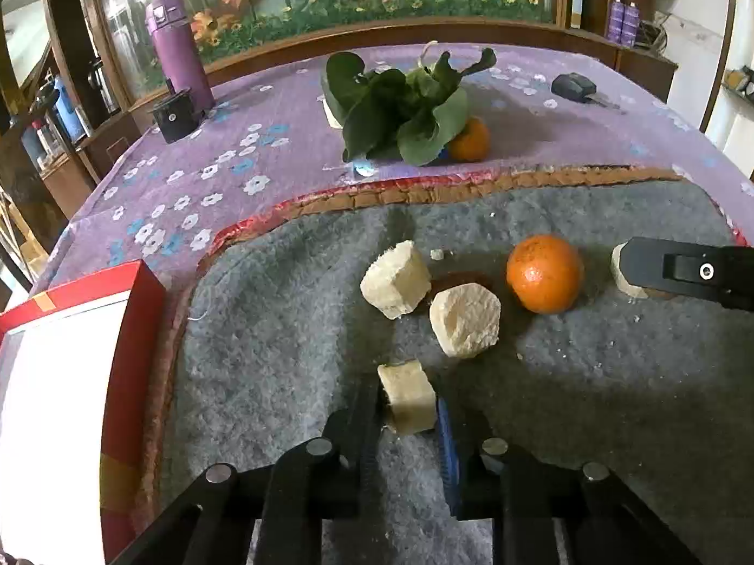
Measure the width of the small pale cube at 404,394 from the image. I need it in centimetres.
About 1.5 centimetres.
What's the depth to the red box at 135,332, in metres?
The camera is 0.133 metres from the red box at 135,332.
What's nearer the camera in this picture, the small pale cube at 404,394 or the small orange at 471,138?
The small pale cube is closest.
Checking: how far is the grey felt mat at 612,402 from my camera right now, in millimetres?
Close to 114 millimetres.
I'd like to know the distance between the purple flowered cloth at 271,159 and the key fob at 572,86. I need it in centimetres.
They're about 33.9 centimetres apart.
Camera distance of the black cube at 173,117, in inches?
It's roughly 12.5 inches from the lens.
